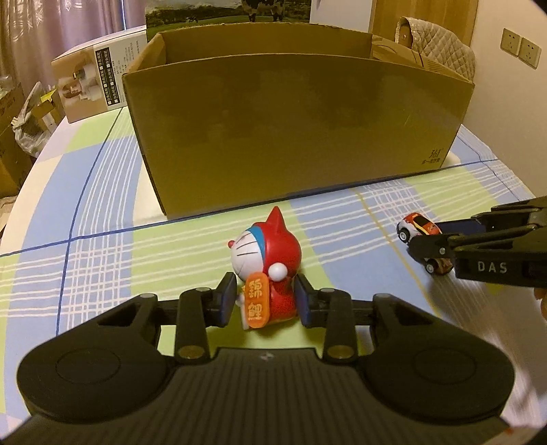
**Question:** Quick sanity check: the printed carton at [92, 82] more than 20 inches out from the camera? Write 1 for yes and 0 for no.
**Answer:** 0

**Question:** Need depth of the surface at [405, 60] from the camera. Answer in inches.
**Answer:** 11 inches

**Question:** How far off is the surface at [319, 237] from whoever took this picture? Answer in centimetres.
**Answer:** 21 centimetres

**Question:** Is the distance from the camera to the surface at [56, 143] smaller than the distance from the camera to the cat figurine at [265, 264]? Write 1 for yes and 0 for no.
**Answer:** 0

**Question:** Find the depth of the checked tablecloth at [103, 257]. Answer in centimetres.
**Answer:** 19 centimetres

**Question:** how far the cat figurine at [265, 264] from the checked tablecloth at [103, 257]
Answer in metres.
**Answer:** 0.15 metres

